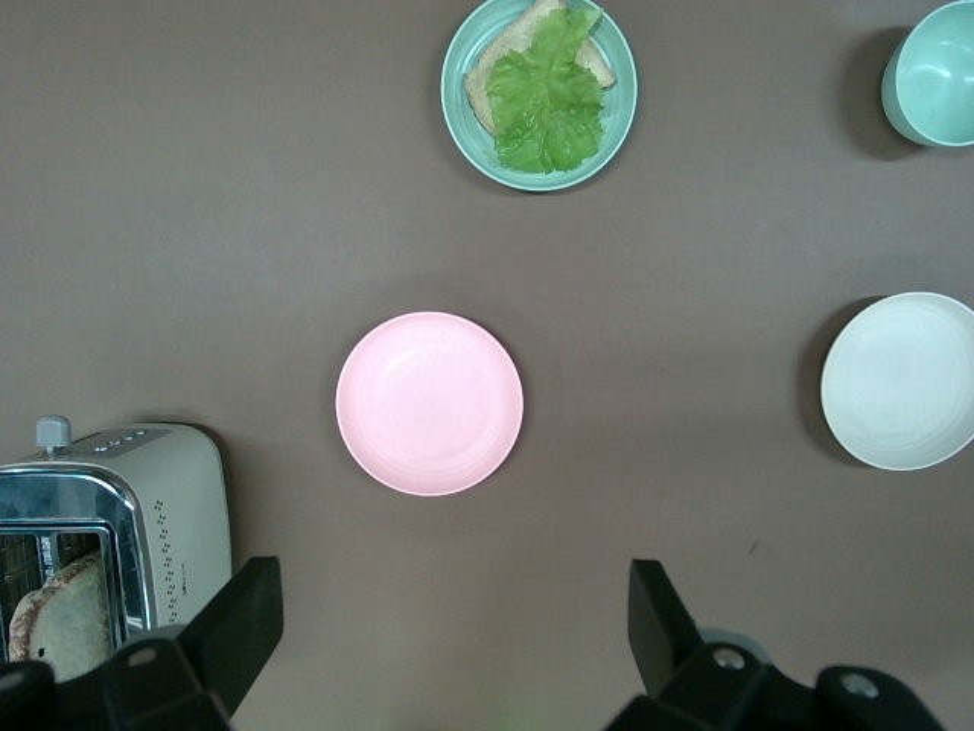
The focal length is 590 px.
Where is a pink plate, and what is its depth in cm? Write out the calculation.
Pixel: (431, 399)
Edges: (337, 404), (522, 404)
Size in pixels = 522 - 337 = 185 px
Physical size ~ 20.0 cm
Distance = focal length * physical size / size in pixels = 590 * 20.0 / 185 = 63.8 cm
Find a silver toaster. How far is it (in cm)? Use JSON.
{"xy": [130, 494], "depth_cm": 48.7}
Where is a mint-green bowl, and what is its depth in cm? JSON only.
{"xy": [929, 79], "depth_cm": 60.6}
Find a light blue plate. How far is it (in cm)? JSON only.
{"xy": [624, 87], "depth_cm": 59.5}
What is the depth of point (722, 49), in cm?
61.3
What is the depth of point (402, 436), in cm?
65.3
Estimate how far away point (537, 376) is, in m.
0.65
